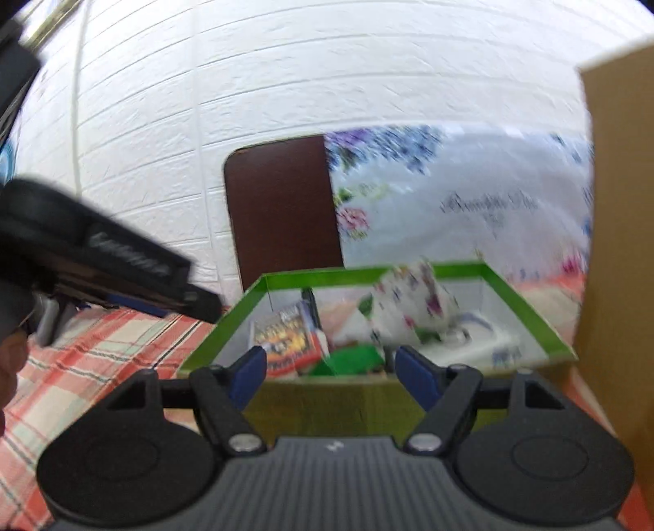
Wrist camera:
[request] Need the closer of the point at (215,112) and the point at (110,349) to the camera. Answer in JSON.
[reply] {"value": "point at (110,349)"}
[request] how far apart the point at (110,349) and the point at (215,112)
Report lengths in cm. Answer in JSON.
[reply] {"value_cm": 40.4}
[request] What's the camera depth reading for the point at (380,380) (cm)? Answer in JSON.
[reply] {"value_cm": 16.7}
